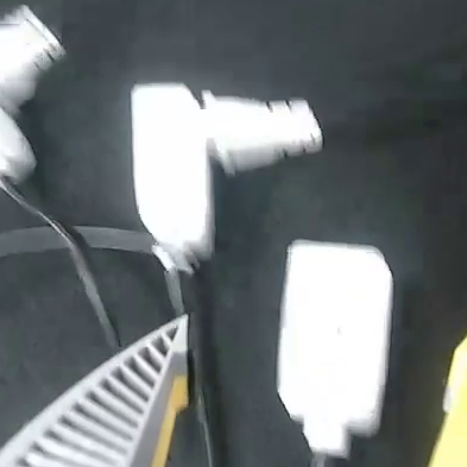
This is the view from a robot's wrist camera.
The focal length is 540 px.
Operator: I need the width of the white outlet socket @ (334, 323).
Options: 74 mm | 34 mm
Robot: 34 mm
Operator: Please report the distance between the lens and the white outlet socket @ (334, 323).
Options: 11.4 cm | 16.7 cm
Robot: 16.7 cm
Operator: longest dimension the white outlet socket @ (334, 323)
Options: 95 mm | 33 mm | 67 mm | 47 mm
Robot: 67 mm
